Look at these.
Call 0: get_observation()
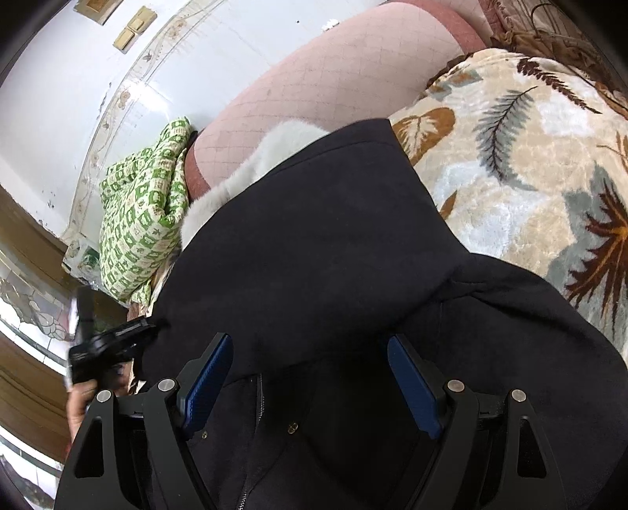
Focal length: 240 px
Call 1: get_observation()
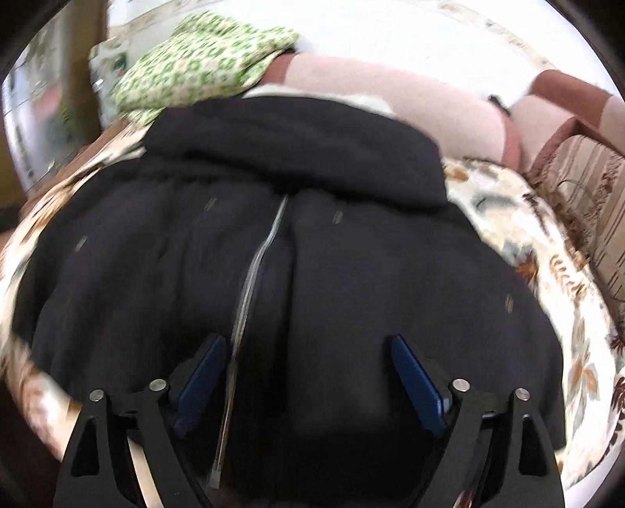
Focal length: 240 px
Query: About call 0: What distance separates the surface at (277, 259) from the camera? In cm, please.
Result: The surface at (277, 259) appears at a camera distance of 18.2 cm.
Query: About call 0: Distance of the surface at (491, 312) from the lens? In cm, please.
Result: Along the camera's viewing axis, the surface at (491, 312) is 10.2 cm out.
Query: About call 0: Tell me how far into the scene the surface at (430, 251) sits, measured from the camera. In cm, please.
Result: The surface at (430, 251) appears at a camera distance of 13.5 cm.
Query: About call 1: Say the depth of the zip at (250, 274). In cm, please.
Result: The distance between the lens and the zip at (250, 274) is 14.4 cm.
